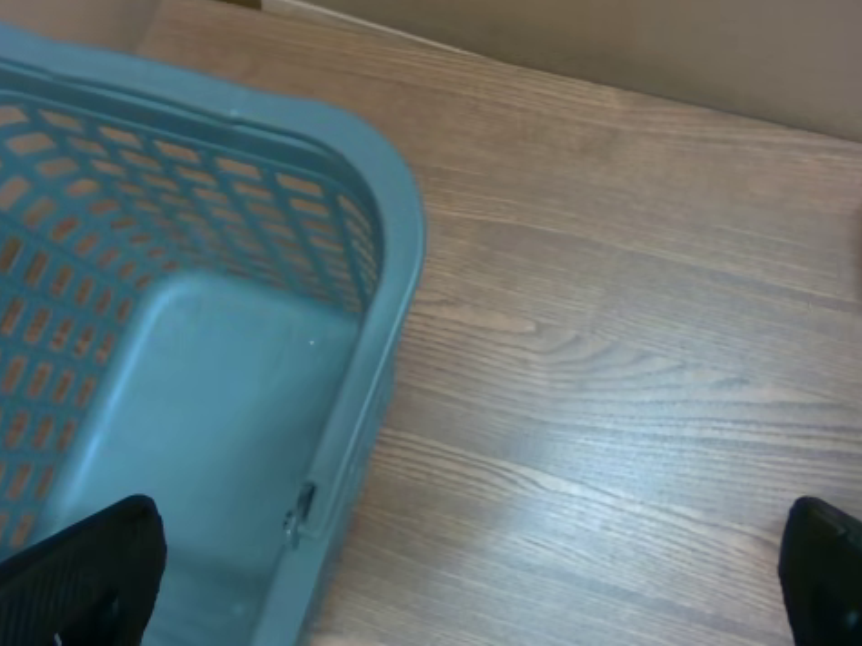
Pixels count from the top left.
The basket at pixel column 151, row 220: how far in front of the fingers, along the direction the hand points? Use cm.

About 34.1 centimeters along the axis.

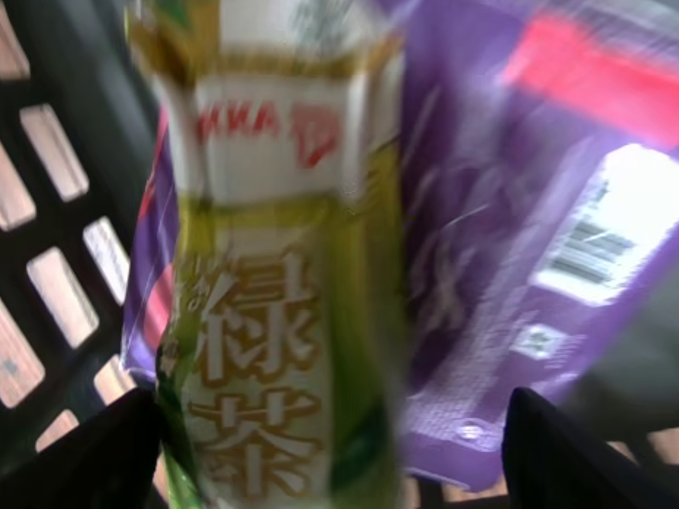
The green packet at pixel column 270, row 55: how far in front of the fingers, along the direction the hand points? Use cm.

About 1.6 centimeters along the axis.

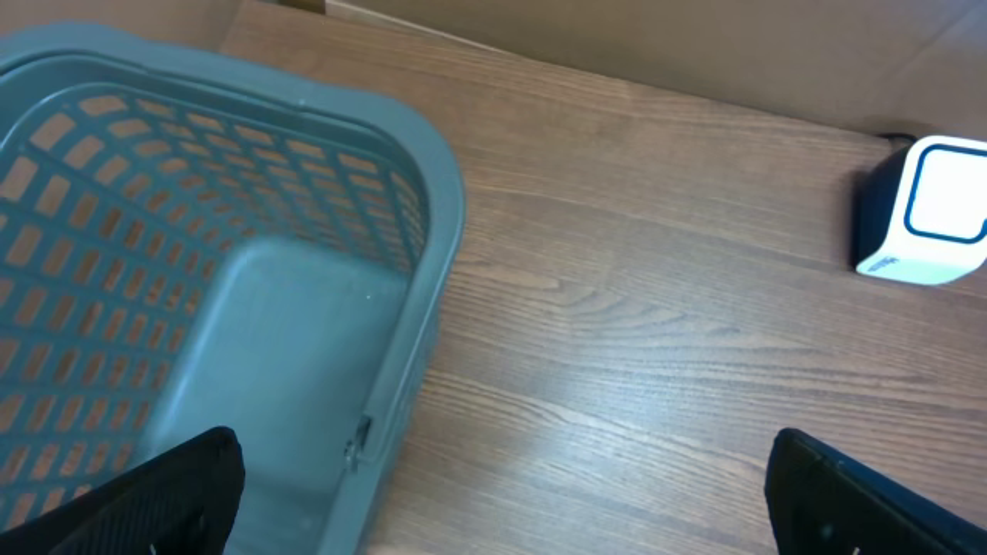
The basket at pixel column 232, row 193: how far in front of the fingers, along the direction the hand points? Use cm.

About 33.9 centimeters along the axis.

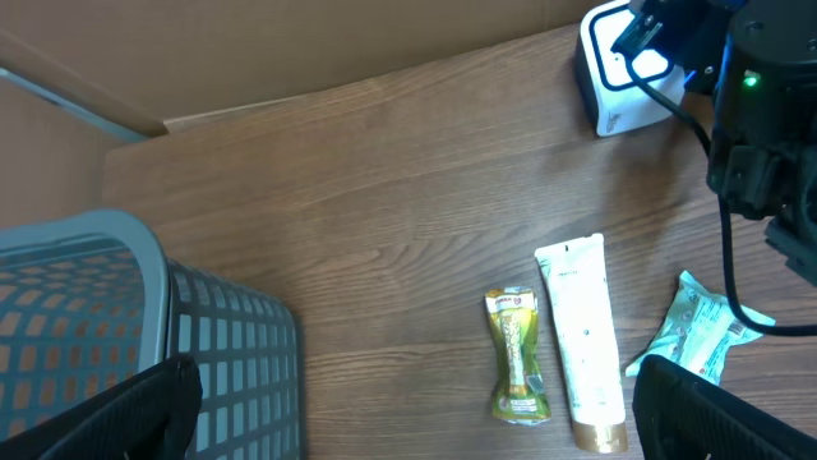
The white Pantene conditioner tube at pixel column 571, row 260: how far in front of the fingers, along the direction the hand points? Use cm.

About 31.7 centimeters along the axis.

